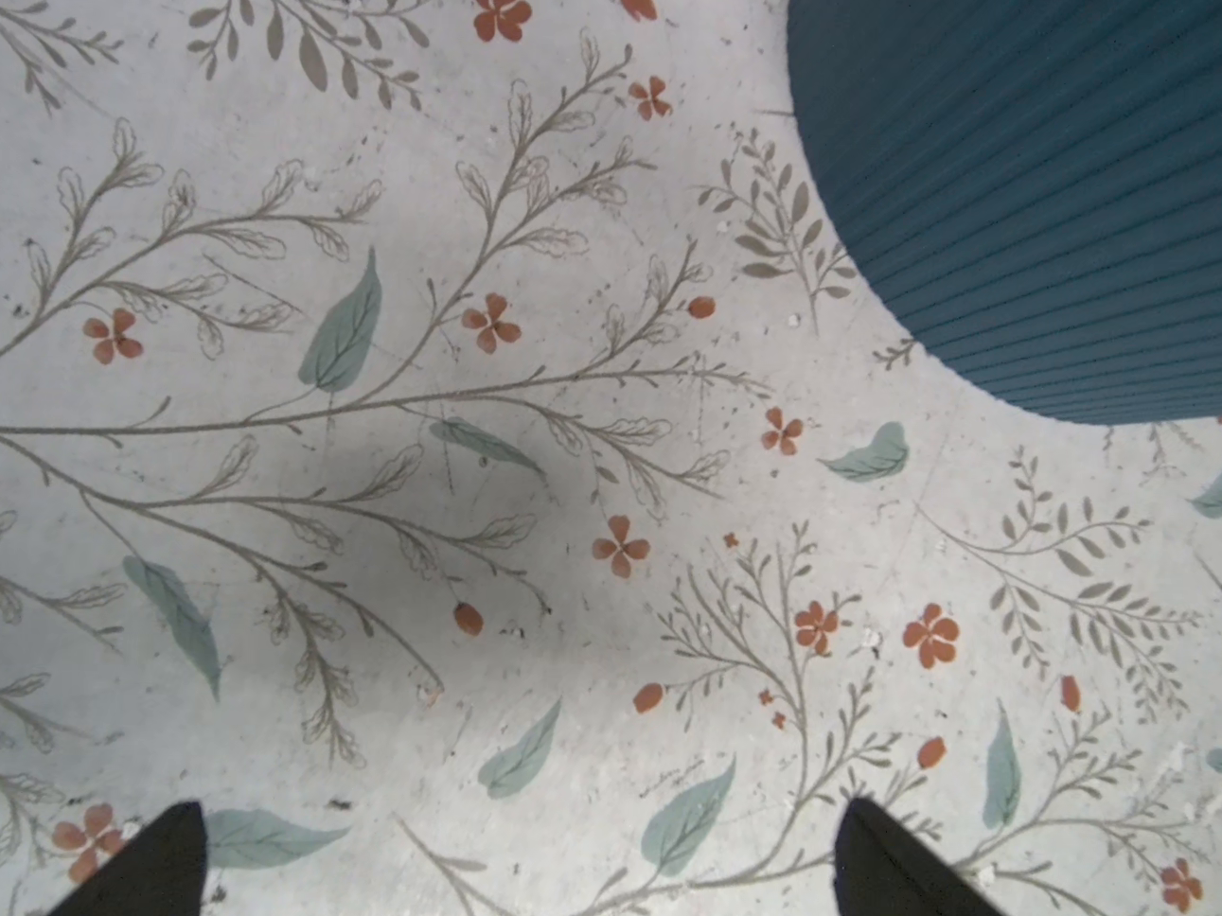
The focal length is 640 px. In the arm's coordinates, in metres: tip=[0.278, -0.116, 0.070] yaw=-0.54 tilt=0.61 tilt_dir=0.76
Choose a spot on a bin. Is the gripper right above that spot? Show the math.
Bin: pixel (1143, 153)
Spot straight below the gripper: (464, 737)
Error right in the picture: about 0.112 m
Error up in the picture: about 0.105 m
Picture right, in the arm's axes = (cos(yaw), sin(yaw)) = (cos(-0.54), sin(-0.54)) = (0.858, -0.514)
Picture up, in the arm's axes = (-sin(yaw), cos(yaw)) = (0.514, 0.858)
Move = error right * picture right + error up * picture up = 0.112 * (0.858, -0.514) + 0.105 * (0.514, 0.858) = (0.150, 0.033) m
Target = tip + move = (0.278, -0.116) + (0.150, 0.033) = (0.428, -0.083) m
Distance to move = sqrt(0.150^2 + 0.033^2) = 0.154 m
Lined up (within 0.02 m)? 0.154 >= 0.02, so no
